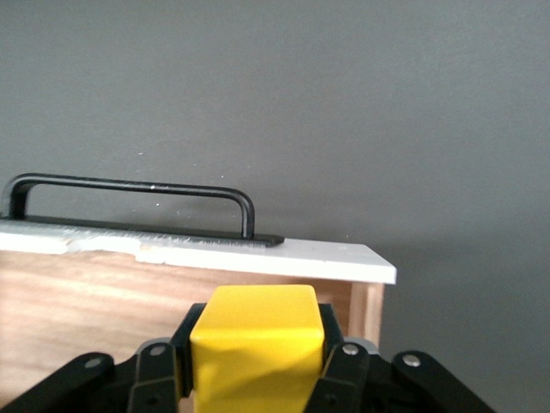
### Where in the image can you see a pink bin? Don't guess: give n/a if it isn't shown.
n/a

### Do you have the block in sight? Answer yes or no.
Yes

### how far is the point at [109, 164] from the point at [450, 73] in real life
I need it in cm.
37.8 centimeters

